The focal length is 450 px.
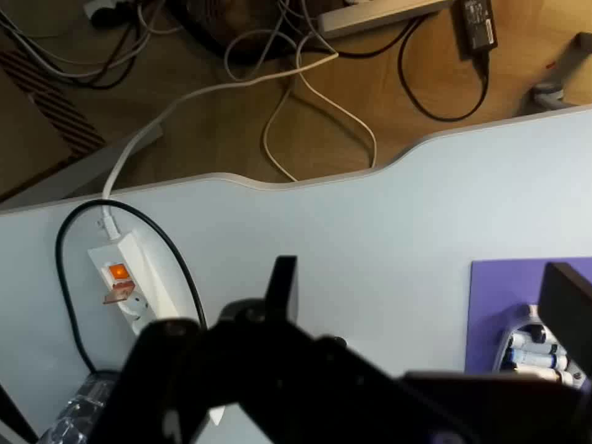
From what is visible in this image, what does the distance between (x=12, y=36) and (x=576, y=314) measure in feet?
5.092

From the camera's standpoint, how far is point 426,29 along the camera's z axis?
3.799ft

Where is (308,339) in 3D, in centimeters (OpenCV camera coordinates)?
(0.3, 2.6, 10.0)

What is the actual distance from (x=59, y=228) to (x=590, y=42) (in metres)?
1.210

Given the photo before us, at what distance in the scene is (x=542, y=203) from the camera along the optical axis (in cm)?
50.4

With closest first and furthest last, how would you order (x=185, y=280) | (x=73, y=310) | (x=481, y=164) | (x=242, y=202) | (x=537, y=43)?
(x=481, y=164) → (x=242, y=202) → (x=185, y=280) → (x=73, y=310) → (x=537, y=43)

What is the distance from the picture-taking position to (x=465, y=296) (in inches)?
22.46

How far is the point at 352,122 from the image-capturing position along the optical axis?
126.4 centimetres

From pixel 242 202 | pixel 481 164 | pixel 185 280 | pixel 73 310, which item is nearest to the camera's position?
pixel 481 164

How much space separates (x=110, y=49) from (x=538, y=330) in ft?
4.156

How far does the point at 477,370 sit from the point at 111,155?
90.8 centimetres

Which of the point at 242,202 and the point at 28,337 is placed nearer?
the point at 242,202

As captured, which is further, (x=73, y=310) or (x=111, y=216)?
(x=73, y=310)

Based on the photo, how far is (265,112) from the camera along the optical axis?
1.295 m

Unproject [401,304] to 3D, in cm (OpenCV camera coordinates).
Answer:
(14.1, 11.0, 59.3)

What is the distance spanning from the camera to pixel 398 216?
0.543 m

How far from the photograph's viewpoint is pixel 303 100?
49.80 inches

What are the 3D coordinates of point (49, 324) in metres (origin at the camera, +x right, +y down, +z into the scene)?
(-0.365, 0.153, 0.711)

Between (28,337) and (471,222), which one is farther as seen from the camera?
(28,337)

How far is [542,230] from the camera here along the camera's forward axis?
0.517 meters

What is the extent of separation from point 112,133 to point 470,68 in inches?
40.66

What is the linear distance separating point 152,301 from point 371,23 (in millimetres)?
864

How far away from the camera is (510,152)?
1.603 ft
